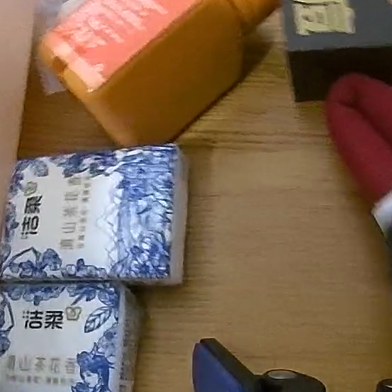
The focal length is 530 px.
Quick one: depth of the orange bottle seen at (153, 42)? (in mm) Number only. Answer: 166
Quick one: depth of the black box seen at (345, 36)? (in mm) Number only. Answer: 170
Quick one: depth of the surface at (64, 313)? (in mm) Number only. Answer: 171
Quick one: depth of the surface at (314, 121)? (in mm) Number only. Answer: 196
Quick one: depth of the surface at (312, 190)? (in mm) Number only. Answer: 187
Quick one: depth of the surface at (303, 251)? (in mm) Number only. Answer: 180
